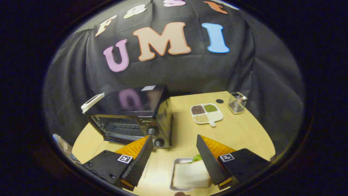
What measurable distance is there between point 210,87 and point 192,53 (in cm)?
31.0

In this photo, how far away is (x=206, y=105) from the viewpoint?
0.473 m

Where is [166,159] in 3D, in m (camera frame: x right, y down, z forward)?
(-0.031, 0.224, 0.240)

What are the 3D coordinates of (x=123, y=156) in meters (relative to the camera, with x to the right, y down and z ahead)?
(-0.054, 0.065, 0.062)

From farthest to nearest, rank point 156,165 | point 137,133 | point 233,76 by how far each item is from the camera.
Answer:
point 233,76 > point 137,133 > point 156,165

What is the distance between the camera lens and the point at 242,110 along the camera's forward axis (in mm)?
363

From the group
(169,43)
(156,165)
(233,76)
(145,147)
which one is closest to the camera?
(145,147)

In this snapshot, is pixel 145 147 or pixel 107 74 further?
pixel 107 74

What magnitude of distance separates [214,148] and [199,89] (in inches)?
23.55

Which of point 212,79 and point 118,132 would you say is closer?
point 118,132

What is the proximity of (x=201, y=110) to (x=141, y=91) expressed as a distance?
1.012 ft

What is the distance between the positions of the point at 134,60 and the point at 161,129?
611mm

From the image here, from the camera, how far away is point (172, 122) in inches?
15.88

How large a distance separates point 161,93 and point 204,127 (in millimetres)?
239

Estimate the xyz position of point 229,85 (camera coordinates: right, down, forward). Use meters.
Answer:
(0.424, -0.142, 0.604)

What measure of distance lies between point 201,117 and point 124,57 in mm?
715

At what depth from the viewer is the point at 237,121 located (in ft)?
1.091

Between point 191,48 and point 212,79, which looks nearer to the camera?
point 191,48

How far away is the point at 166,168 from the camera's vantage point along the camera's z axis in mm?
209

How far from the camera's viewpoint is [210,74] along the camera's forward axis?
1.867 ft

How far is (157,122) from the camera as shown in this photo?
0.191 m

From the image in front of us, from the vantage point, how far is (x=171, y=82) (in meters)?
0.639

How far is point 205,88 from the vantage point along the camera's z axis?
0.641 m
